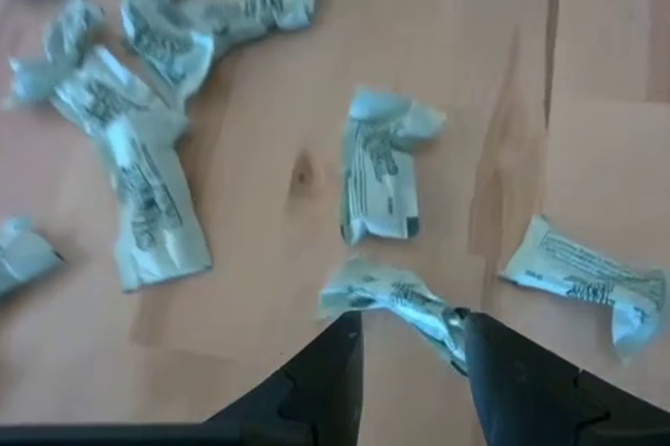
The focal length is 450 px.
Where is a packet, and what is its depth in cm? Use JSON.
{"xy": [393, 123], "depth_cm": 15.1}
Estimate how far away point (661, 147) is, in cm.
15.1
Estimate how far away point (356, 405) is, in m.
0.091
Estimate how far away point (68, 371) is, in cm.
15.1
